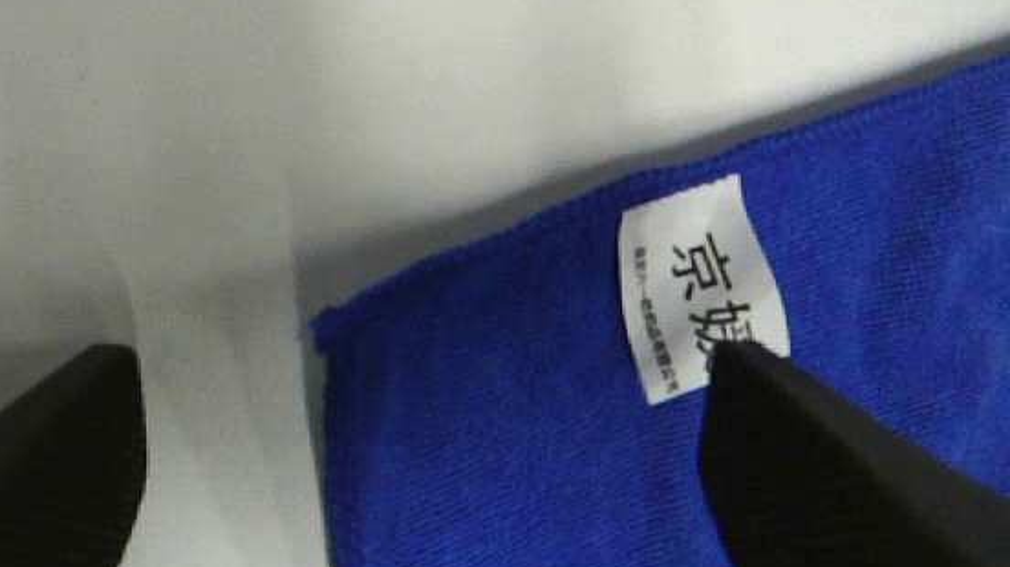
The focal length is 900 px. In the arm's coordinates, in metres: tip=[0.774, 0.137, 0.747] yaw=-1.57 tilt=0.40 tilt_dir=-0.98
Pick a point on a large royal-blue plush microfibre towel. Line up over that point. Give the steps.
Large royal-blue plush microfibre towel: at (516, 505)
Where the gripper would land: (377, 362)
Error right in the picture ≈ 0.025 m
Error up in the picture ≈ -0.028 m
Picture right, in the arm's axes = (cos(yaw), sin(yaw)) = (cos(-1.57), sin(-1.57)) = (0.001, -1.000)
Picture up, in the arm's axes = (-sin(yaw), cos(yaw)) = (1.000, 0.001)
Move = error right · picture right + error up · picture up = 0.025 · (0.001, -1.000) + (-0.028) · (1.000, 0.001) = (-0.028, -0.025) m
Target = tip + move = (0.774, 0.137) + (-0.028, -0.025) = (0.746, 0.112) m
Distance to move = √((-0.028)² + (-0.025)²) = 0.038 m
Lined up already (within 0.02 m)? 0.038 ≥ 0.02, so no
